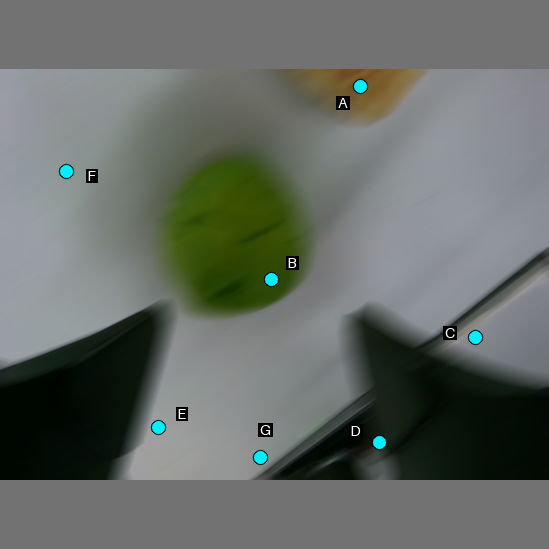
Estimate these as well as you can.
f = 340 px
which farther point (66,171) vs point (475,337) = Point (475,337)
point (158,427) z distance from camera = 31 centimetres
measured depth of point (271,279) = 14 centimetres
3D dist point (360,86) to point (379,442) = 13 centimetres
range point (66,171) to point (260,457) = 38 centimetres
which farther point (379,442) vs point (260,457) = Point (260,457)
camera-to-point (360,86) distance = 12 centimetres
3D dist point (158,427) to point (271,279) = 24 centimetres
